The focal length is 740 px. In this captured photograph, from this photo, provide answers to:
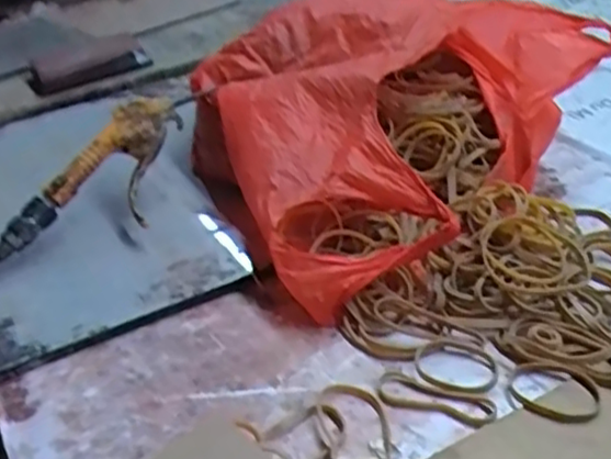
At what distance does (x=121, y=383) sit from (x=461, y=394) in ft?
0.732

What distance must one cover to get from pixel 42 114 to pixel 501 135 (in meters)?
0.534

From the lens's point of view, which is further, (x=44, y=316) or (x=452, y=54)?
(x=452, y=54)

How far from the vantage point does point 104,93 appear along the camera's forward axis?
2.974ft

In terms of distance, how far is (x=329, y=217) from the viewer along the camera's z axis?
22.35 inches

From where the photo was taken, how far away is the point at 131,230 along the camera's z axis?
63.1 cm

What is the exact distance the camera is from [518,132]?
1.981 feet

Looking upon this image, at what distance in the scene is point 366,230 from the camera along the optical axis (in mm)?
582

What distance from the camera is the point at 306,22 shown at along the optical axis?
2.265ft

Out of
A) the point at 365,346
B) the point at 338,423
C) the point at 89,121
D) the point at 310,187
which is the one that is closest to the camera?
the point at 338,423

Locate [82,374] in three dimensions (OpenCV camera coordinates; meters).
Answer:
(-0.153, 0.100, 0.504)

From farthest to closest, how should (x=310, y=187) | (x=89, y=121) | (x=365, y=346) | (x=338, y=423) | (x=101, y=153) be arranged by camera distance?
(x=89, y=121) > (x=101, y=153) > (x=310, y=187) > (x=365, y=346) > (x=338, y=423)

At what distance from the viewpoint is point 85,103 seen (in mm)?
881

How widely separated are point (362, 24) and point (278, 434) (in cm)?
37.7

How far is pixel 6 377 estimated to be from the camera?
50.5cm

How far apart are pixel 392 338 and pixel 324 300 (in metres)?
0.054

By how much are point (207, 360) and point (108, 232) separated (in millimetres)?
196

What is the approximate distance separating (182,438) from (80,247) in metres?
0.257

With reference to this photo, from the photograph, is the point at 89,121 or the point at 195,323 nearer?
the point at 195,323

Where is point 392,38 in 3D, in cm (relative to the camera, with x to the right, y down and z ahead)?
(7.6, -16.6, 64.1)

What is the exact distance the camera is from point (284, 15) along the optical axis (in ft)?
2.328

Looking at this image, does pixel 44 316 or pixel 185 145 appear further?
pixel 185 145

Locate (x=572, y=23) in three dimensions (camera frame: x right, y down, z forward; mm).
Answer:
(240, -185, 665)
